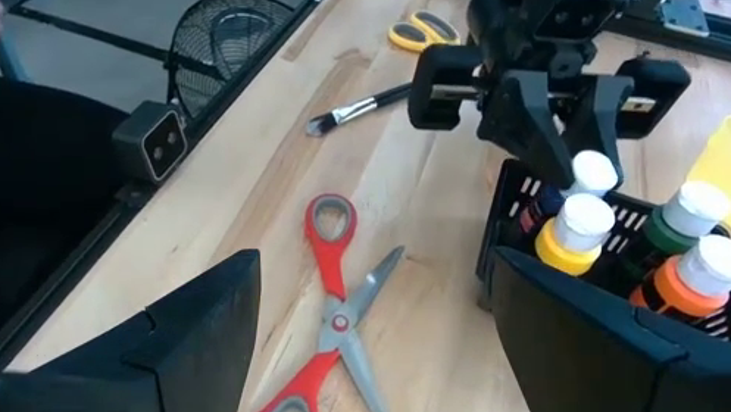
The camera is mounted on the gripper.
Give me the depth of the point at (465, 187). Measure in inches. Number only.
15.9
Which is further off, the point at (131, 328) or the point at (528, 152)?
point at (528, 152)
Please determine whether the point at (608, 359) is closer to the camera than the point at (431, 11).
Yes
